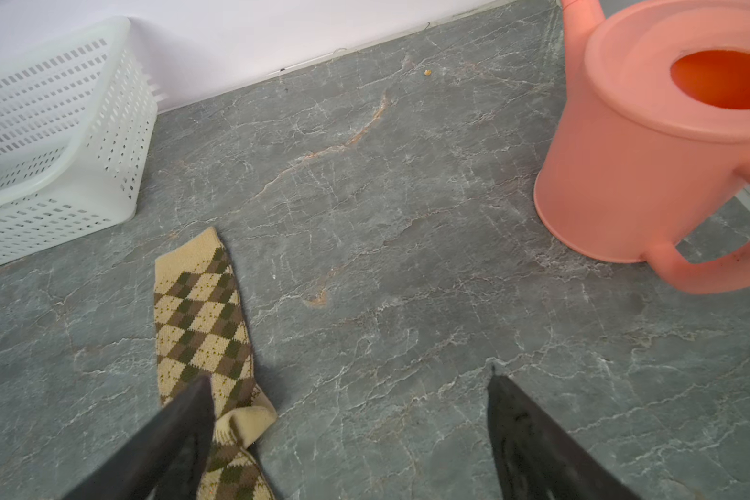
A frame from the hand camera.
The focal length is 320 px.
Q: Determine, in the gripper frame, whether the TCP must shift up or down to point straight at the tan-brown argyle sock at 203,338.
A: down
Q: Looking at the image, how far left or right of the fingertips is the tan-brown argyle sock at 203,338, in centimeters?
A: left: 11.9 cm
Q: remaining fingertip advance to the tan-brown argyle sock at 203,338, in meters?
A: 0.129 m
